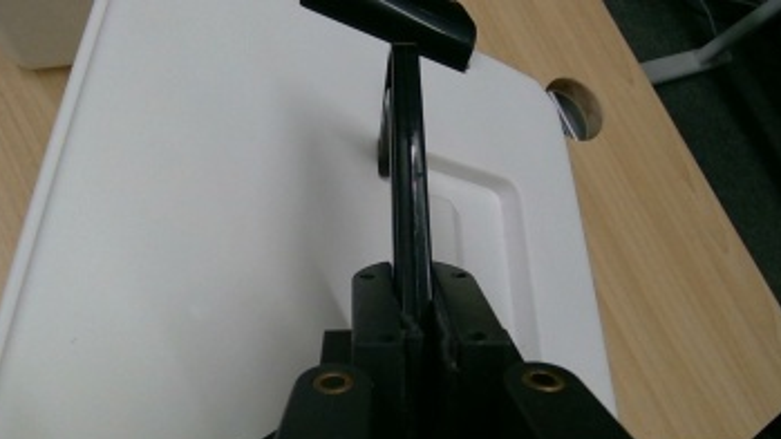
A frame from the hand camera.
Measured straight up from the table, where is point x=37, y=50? 2.3 centimetres.
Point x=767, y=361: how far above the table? 0.0 centimetres.
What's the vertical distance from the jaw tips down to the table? 14.4 centimetres.
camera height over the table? 24.7 centimetres.
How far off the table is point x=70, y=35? 3.0 centimetres.
